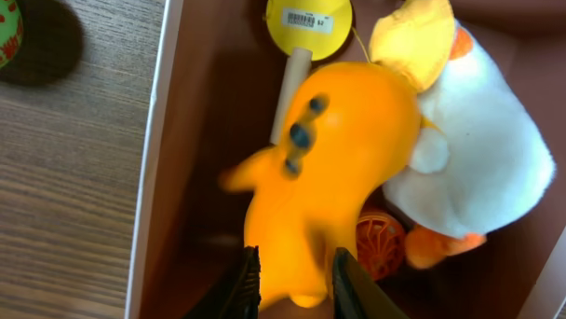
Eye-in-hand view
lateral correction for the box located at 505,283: right
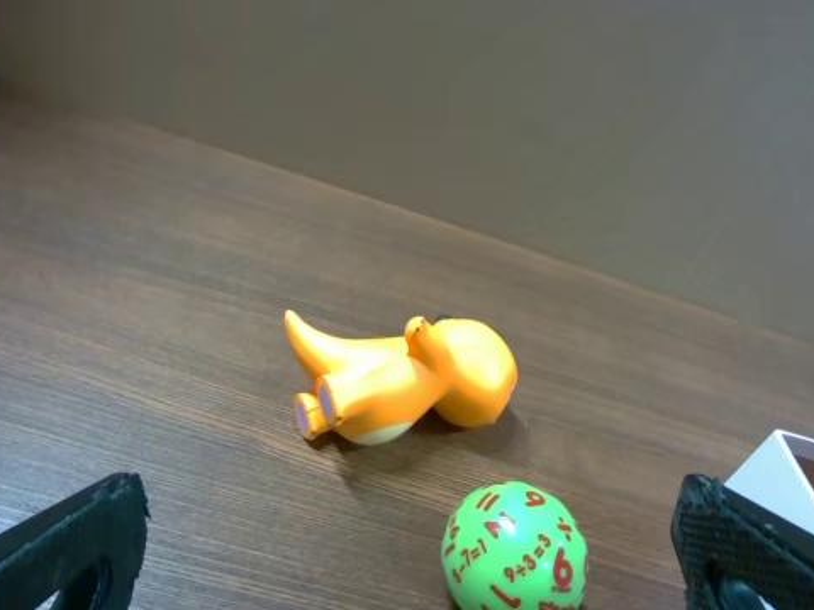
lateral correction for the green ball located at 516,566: right
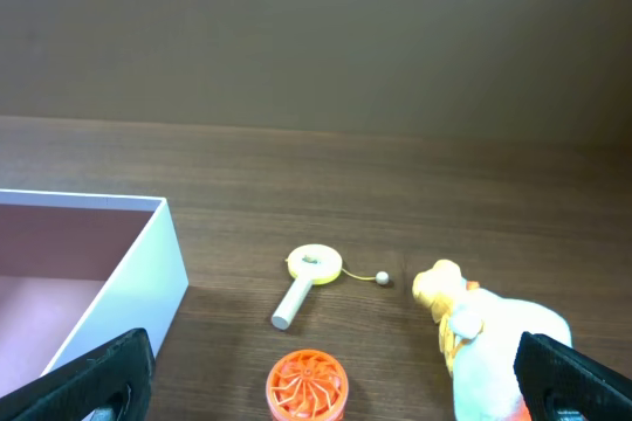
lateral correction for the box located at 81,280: left
